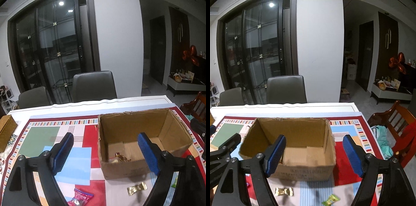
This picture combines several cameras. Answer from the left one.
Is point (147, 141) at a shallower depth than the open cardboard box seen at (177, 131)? Yes.
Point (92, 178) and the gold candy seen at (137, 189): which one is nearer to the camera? gold candy seen at (137, 189)
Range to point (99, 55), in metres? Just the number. 1.159
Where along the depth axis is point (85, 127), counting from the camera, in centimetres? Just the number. 44.6
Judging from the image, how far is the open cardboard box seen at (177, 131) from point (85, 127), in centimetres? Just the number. 38.2
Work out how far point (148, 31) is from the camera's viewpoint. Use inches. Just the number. 96.2
